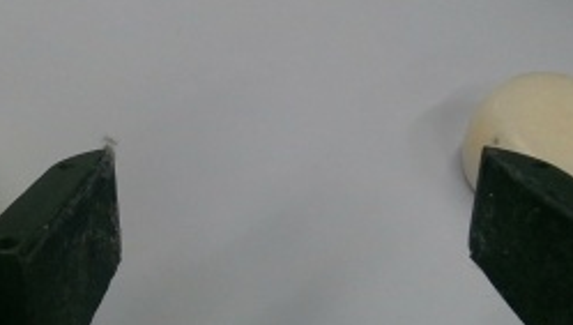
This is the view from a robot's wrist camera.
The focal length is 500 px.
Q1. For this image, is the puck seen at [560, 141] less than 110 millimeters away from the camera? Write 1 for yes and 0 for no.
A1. 0

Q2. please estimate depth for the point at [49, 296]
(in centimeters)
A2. 6.9 centimeters

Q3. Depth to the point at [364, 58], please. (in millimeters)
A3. 266 millimeters

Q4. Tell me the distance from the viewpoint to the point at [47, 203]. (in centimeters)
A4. 7.5 centimeters

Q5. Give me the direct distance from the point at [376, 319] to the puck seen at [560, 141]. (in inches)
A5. 3.8 inches

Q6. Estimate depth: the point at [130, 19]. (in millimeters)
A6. 267 millimeters

